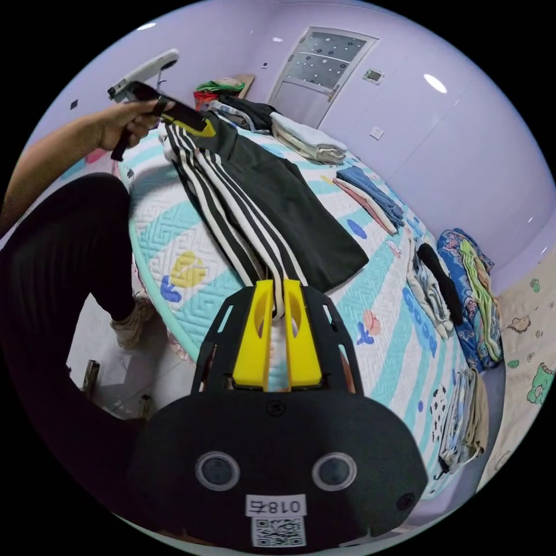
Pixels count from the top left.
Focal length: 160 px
measured depth of pixel 392,325 = 31.4 cm
pixel 379,152 depth (from camera) = 104.9 cm
pixel 237,161 compared to pixel 365,218, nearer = pixel 237,161
Euclidean distance pixel 379,152 to pixel 189,292 = 182.0 cm
depth reading for pixel 189,292 = 21.5 cm
more distant of pixel 275,347 / pixel 414,207 = pixel 414,207
